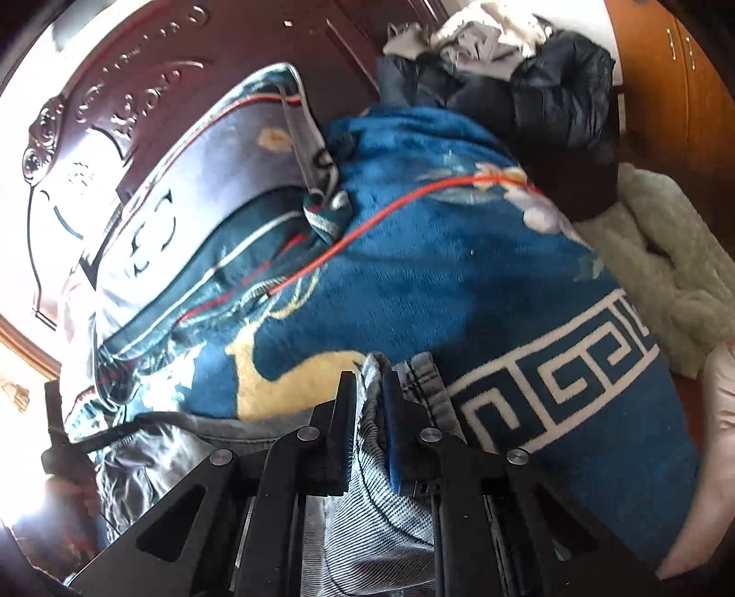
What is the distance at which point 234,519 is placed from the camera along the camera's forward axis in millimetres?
50

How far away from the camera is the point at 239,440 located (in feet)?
0.731

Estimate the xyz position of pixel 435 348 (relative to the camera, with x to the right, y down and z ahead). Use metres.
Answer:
(0.046, 0.028, 0.182)

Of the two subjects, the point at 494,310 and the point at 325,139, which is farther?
the point at 325,139

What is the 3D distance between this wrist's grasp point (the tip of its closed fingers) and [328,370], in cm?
9.6

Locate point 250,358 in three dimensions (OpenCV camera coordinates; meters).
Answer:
(-0.120, 0.055, 0.275)

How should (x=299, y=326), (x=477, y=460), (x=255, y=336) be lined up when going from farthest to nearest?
(x=255, y=336), (x=299, y=326), (x=477, y=460)

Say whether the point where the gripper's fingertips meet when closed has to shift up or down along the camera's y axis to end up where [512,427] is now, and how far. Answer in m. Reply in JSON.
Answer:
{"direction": "down", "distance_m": 0.031}

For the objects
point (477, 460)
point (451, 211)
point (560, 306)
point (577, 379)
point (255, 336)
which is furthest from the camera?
point (255, 336)

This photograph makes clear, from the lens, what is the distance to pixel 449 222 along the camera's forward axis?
22.0cm

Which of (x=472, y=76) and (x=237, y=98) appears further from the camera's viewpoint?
(x=237, y=98)

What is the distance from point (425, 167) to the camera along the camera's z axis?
0.286 meters

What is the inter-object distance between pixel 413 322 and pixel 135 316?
0.534 metres

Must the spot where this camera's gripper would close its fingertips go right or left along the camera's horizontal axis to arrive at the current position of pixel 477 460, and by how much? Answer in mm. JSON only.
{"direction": "right", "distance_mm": 30}

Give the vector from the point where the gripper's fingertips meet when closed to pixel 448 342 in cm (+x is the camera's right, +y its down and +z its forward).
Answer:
(5.3, -1.3, 4.9)

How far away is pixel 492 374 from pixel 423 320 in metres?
0.064

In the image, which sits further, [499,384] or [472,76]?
[472,76]

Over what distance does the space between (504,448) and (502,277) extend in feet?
0.381

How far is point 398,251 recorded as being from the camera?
0.772 feet

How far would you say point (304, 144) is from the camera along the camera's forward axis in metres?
0.367

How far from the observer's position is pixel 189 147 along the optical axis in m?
0.360

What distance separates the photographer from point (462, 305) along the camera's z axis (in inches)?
7.31

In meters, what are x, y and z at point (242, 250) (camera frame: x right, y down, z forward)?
(-0.150, -0.067, 0.318)

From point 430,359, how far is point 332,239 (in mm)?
176

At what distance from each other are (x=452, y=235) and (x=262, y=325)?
0.689ft

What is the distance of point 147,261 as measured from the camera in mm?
397

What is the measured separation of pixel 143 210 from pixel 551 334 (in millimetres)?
649
